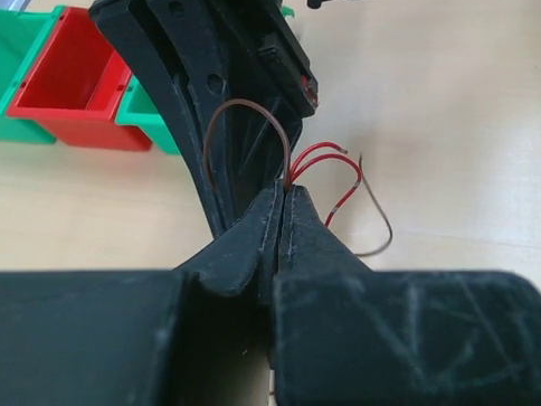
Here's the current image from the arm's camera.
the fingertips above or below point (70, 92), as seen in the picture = below
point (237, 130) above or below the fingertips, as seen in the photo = above
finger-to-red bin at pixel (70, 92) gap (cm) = 41.2
